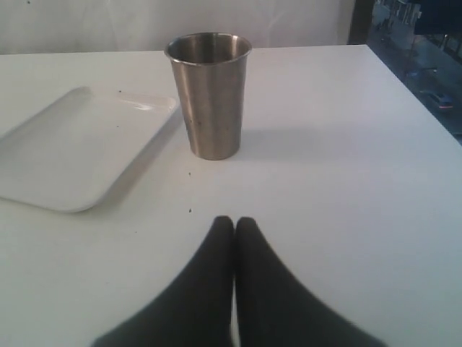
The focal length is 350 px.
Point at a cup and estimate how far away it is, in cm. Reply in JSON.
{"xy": [214, 95], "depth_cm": 35.0}
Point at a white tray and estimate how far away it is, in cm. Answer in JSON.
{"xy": [63, 158], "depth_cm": 42.3}
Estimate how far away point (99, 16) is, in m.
0.710
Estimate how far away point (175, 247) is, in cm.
31.2
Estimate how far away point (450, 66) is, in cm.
230.0
